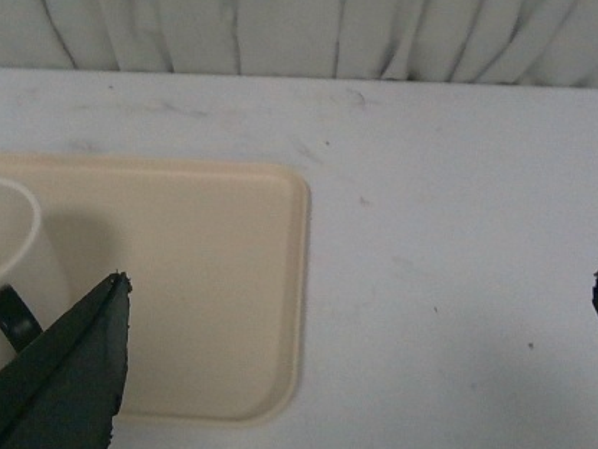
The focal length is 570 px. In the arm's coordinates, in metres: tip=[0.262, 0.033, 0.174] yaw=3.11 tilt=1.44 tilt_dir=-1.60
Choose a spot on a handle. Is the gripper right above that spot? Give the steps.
Handle: at (10, 313)
Spot straight below the gripper: below the image
Gap right in the image ≈ -0.157 m
Gap up in the image ≈ 0.118 m
Image right, in the arm's axes = (cos(yaw), sin(yaw)) = (cos(3.11), sin(3.11)) = (-1.000, 0.032)
Image up, in the arm's axes = (-sin(yaw), cos(yaw)) = (-0.032, -1.000)
Move = gap right × image right + gap up × image up = -0.157 × (-1.000, 0.032) + 0.118 × (-0.032, -1.000) = (0.153, -0.123) m
Target = tip + move = (0.262, 0.033) + (0.153, -0.123) = (0.415, -0.090) m
Length of the move = √(0.153² + (-0.123)²) = 0.196 m
Lined up (within 0.02 m)? 0.196 ≥ 0.02, so no
